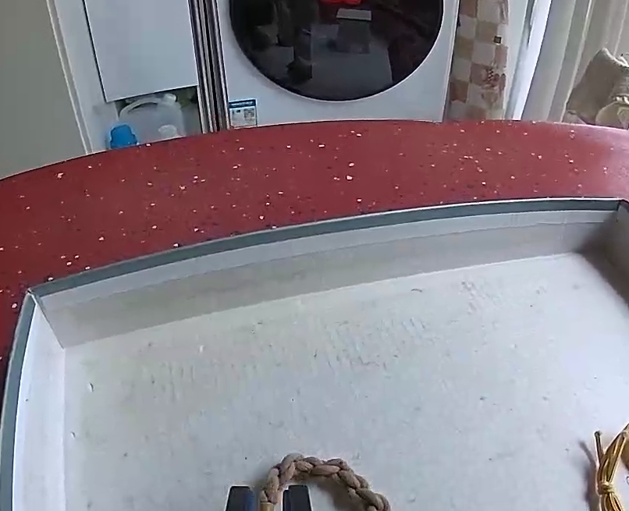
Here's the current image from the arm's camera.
Q: The spot at pixel (1, 136) vs the spot at pixel (423, 194): is the first one nearer the camera?
A: No
Q: Out of the spot at pixel (181, 492) and the spot at pixel (422, 178), which one is the farther away?
A: The spot at pixel (422, 178)
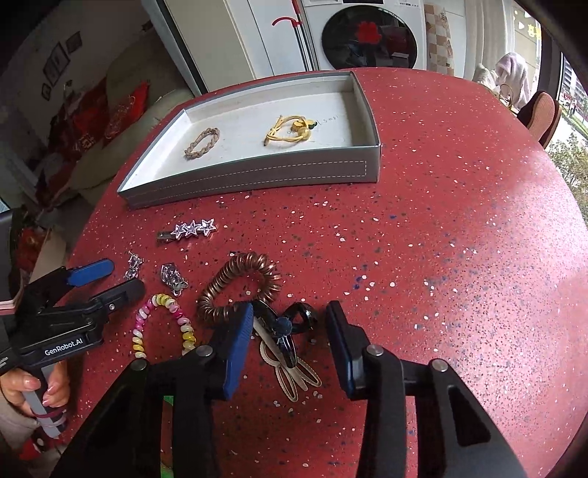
Q: The spot at pixel (351, 122) vs the spot at pixel (435, 147): is the first one nearer the camera?
A: No
Q: Out of the spot at pixel (177, 72) and the spot at pixel (112, 229), which one is the farther away?
A: The spot at pixel (177, 72)
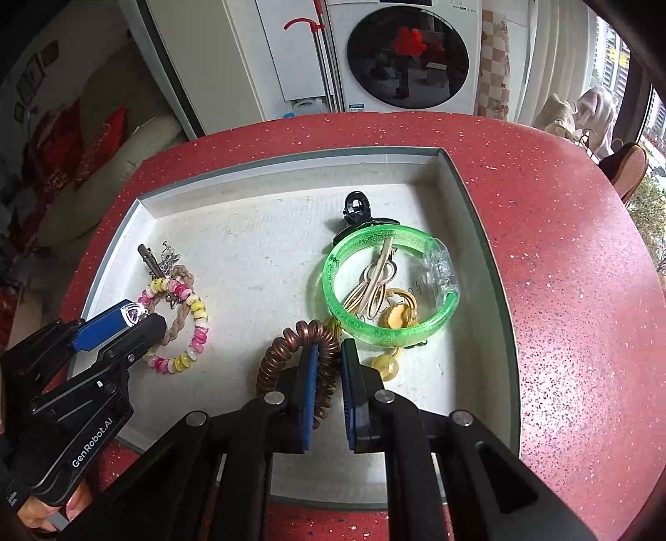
Q: The spot at pixel (153, 243) vs the spot at pixel (351, 85): is the first one nearer the camera?
A: Yes
Q: Out of the spot at pixel (354, 362) and the spot at pixel (331, 256), which one is the farther away?
A: The spot at pixel (331, 256)
